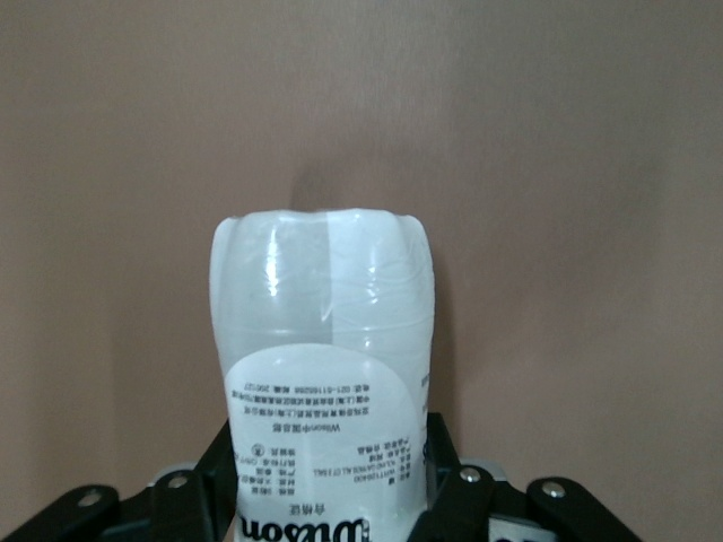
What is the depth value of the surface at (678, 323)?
6.7 in
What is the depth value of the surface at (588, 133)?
6.6 in
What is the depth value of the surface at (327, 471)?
4.7 in
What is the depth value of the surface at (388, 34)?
7.0 in
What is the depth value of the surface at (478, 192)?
7.0 in
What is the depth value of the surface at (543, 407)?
7.2 in
